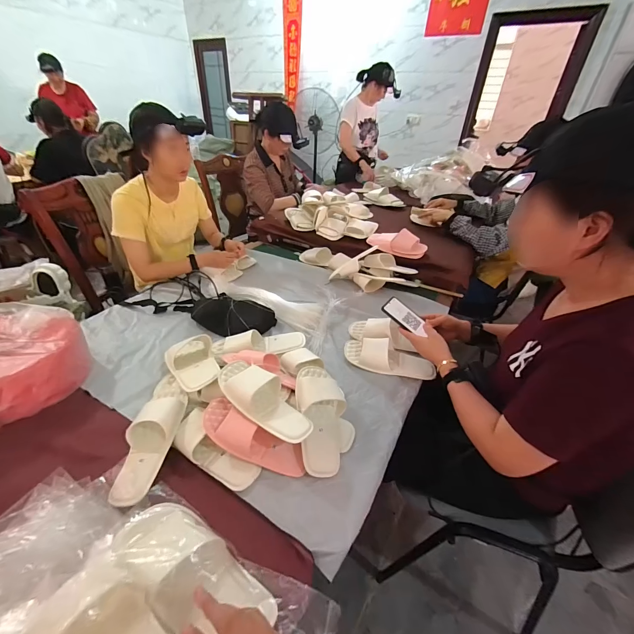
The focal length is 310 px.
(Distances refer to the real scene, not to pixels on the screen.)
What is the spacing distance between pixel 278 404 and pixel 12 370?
0.537 metres

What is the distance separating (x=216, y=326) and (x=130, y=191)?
577mm

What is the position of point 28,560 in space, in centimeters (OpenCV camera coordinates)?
(-41.3, 34.9, 43.8)

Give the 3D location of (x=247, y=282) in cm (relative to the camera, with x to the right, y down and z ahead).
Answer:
(-26.3, -13.0, 115.8)

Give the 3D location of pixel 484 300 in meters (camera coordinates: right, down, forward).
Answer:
(0.762, -0.076, 1.390)

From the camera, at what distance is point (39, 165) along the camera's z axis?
1.888 metres

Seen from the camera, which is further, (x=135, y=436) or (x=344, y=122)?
(x=344, y=122)

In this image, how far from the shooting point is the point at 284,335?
0.889 m

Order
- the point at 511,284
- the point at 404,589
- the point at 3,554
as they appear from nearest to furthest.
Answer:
the point at 3,554
the point at 404,589
the point at 511,284

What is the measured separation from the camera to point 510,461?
1.776 feet

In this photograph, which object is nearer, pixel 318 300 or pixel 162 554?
pixel 162 554

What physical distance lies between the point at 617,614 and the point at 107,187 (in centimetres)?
225.5

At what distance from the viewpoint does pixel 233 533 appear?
503 mm

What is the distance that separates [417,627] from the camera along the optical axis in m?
0.848

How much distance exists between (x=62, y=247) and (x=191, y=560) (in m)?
1.267

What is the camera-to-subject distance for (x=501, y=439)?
54.8 cm

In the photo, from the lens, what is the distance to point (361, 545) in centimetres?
96.8

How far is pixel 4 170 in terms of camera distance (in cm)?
171.8

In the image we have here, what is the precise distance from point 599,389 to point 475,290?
3.315 ft

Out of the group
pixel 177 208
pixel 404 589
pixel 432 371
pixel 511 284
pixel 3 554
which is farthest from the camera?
pixel 511 284

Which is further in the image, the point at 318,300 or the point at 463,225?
the point at 463,225

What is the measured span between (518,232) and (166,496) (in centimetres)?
78.7

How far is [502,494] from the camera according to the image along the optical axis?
2.185 ft
